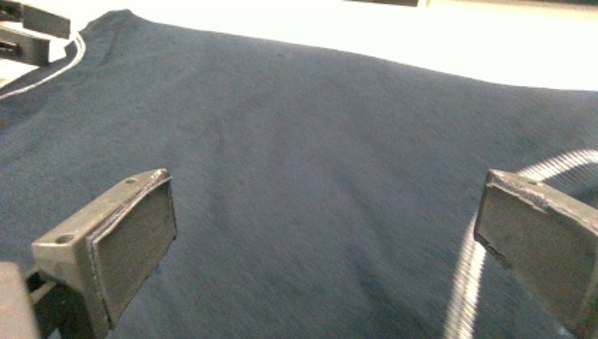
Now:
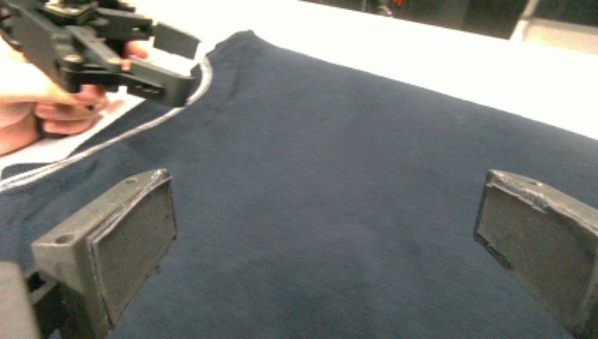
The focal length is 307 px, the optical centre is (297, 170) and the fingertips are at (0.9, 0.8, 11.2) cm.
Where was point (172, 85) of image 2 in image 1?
[27, 45]
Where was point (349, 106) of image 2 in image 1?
[204, 60]
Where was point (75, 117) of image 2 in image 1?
out of view
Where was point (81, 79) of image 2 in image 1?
out of view
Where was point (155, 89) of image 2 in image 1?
[10, 48]
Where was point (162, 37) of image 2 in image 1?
[32, 18]
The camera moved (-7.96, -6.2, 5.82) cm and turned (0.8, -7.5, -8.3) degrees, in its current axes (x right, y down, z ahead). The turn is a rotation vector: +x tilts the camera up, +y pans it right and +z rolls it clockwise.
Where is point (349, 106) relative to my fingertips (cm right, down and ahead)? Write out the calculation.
Match in image 1: (204, 60)
Lens distortion: small
Corrected for the turn = (204, 60) rotated by (-0.8, 7.5, 8.3) degrees = (262, 59)
Parallax in x = 262 - 349 = -87 px
Pixels from centre = 262 - 297 = -35 px
Depth = (focal length × move right - pixels from centre × move ahead) / parallax = (307 × (-7.96) - (-35) × 5.82) / (-87) = (-2443.72 - (-203.7)) / (-87) = -2240.02 / (-87) = 25.7 cm
Right of the camera = (x - centre x) × depth / focal length = (349 - 297) × 25.7 / 307 = 4.4 cm
Down from the camera = (y - centre y) × depth / focal length = (106 - 170) × 25.7 / 307 = -5.4 cm
Offset = (right, down, depth) - fingertips = (4.4, -5.4, 25.7) - (0.9, 0.8, 11.2) = (3.5, -6.2, 14.5) cm
Is that point where the fingertips would close? no
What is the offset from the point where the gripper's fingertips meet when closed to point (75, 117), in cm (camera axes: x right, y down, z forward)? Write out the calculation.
Match in image 1: out of view, so can't triangulate
Estimated depth ≈ 24.4 cm
Right of the camera ≈ -17.9 cm
Down from the camera ≈ -4.2 cm
Offset = (right, down, depth) - fingertips = (-17.9, -4.2, 24.4) - (0.9, 0.8, 11.2) = (-18.8, -5.0, 13.2) cm
Is that point where the fingertips would close? no
